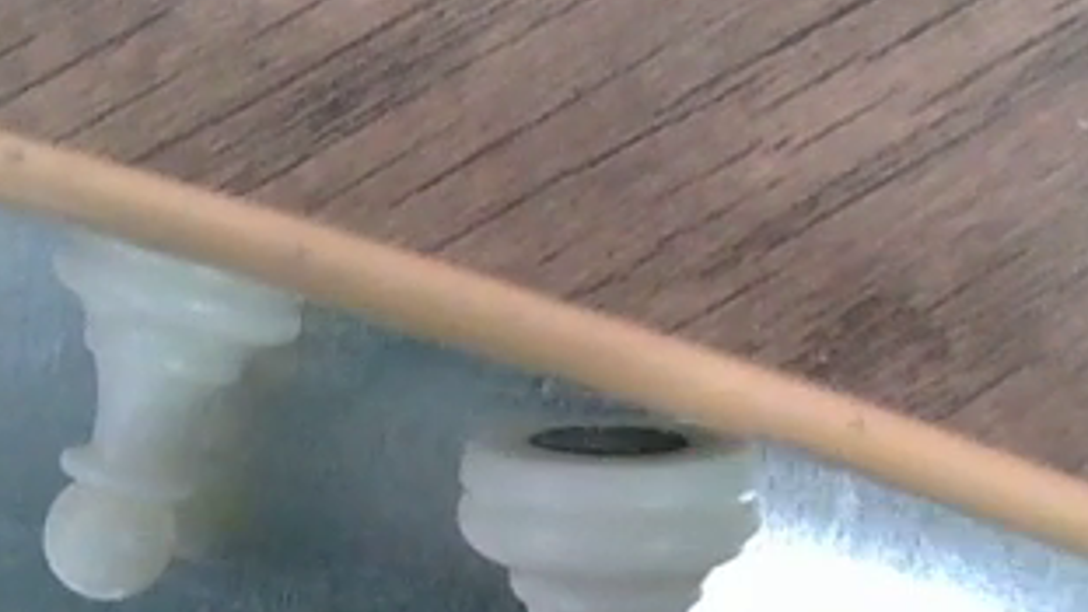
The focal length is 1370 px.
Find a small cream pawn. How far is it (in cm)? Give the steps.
Position in the image: (176, 330)
Edge pixels: (94, 599), (186, 265)
Apparent size = √((186 − 94)² + (599 − 265)²) = 346 px
Actual size ≈ 2.3 cm
Distance from the camera = focal length × actual size / apparent size = 1370 × 2.3 / 346 = 9.1 cm
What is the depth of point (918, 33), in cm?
10.1
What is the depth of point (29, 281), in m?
0.099
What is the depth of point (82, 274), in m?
0.093
